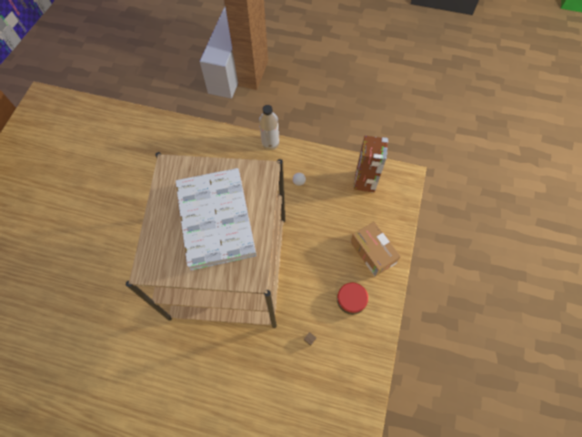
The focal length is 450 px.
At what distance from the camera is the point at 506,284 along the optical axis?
216.6 cm

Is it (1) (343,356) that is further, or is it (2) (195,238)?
(1) (343,356)

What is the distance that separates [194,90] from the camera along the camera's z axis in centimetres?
267.0

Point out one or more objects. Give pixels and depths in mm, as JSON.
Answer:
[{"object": "box", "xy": [370, 163], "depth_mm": 1260}, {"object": "bottle", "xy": [269, 128], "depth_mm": 1368}, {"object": "can", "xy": [352, 298], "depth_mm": 1234}]

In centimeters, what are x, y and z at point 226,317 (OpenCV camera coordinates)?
(-17.6, 27.1, 123.8)

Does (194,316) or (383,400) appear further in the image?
(194,316)

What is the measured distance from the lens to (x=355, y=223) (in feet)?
4.477

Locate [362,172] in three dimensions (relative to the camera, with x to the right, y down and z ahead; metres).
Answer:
(0.207, -0.133, 1.310)

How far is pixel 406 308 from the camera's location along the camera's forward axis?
2.123 m

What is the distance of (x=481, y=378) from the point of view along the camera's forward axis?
1.991m

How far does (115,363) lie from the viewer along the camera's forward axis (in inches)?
47.30

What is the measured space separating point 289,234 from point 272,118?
349 mm

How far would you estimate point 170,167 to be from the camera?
1.057 meters

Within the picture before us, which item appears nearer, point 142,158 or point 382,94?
point 142,158

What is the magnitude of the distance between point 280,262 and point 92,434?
650 millimetres

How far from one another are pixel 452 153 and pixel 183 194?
6.165ft

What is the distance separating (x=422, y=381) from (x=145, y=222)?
1.514m

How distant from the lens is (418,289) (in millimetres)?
2159
